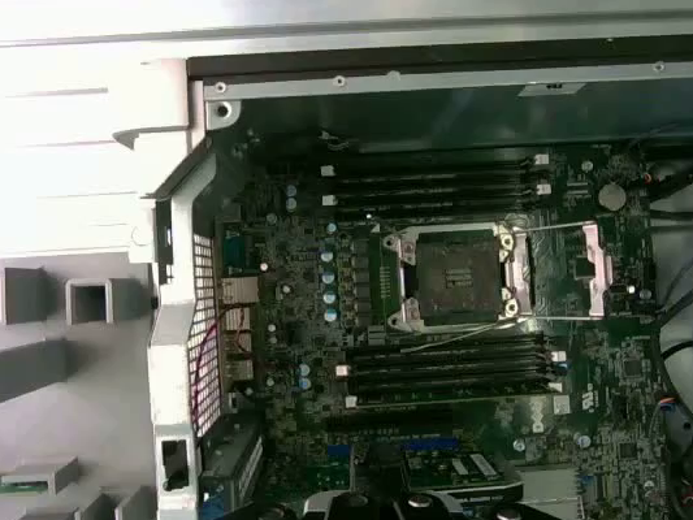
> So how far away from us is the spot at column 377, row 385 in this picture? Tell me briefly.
Maybe 35.4 cm.
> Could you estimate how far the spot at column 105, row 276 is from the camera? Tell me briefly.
Depth: 37.5 cm.
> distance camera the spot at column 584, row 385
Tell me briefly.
Maybe 36.5 cm.
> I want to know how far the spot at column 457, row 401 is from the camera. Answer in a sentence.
The depth is 35.2 cm.
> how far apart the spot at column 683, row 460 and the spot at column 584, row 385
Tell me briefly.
Straight line: 9.1 cm.
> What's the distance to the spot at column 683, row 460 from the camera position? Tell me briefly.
Estimated at 36.6 cm.
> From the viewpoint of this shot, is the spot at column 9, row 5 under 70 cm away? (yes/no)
yes
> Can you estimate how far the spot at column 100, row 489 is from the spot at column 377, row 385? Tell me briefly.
Roughly 21.4 cm in a straight line.
